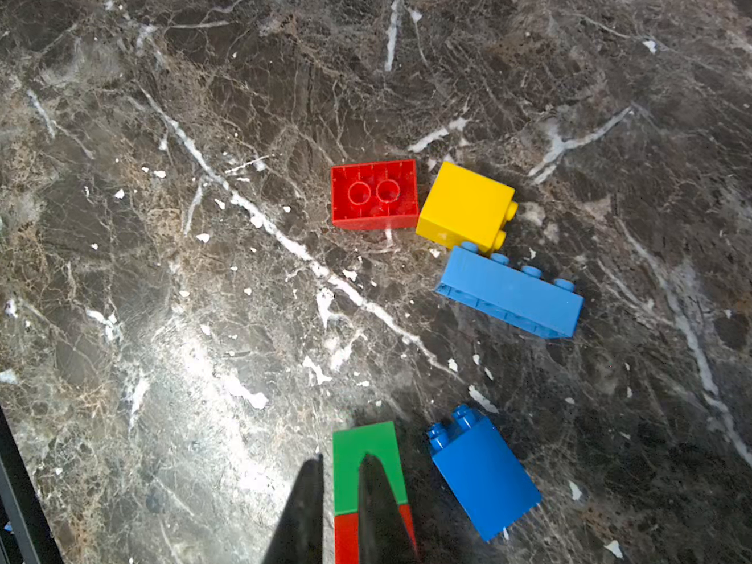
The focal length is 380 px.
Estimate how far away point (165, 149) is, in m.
0.262
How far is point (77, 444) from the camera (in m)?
0.232
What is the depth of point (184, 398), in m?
0.229
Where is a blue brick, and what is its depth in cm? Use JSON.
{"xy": [535, 304], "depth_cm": 18.3}
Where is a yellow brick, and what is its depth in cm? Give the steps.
Location: (467, 211)
Edges: (428, 196), (502, 227)
Size in pixels = sqrt((502 - 428)**2 + (227 - 196)**2) = 80 px
True size ~ 3.9 cm
Distance = focal length * true size / size in pixels = 380 * 3.9 / 80 = 18.5 cm
